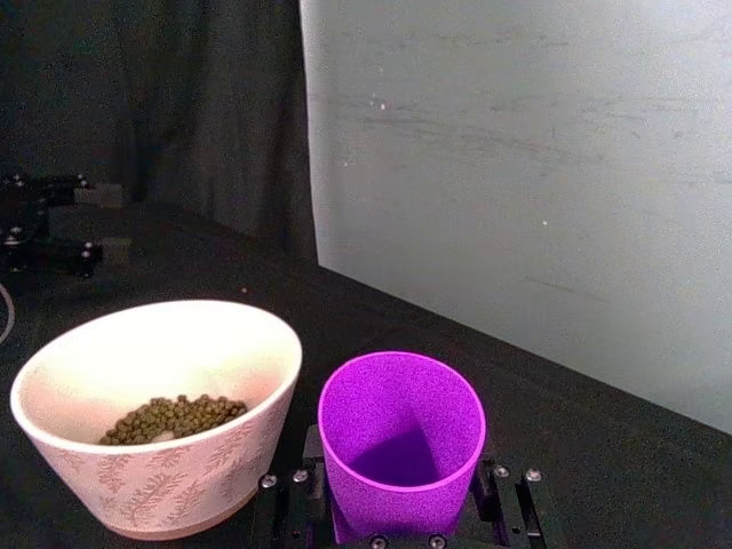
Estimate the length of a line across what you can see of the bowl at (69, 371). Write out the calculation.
Actual span ≈ 13.1 cm
Opposite edges: (72, 490), (270, 314)
Span in the image = √((270 − 72)² + (490 − 314)²) = 265 px
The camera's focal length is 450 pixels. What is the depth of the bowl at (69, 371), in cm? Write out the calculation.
Distance from the camera = focal length × actual span ÷ span in the image = 450 × 13.1 ÷ 265 = 22.2 cm
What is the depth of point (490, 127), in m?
0.688
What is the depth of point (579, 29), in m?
0.574
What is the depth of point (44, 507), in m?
0.241
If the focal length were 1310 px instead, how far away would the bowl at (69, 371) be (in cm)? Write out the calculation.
Distance from the camera = focal length × actual span ÷ span in the image = 1310 × 13.1 ÷ 265 = 64.8 cm
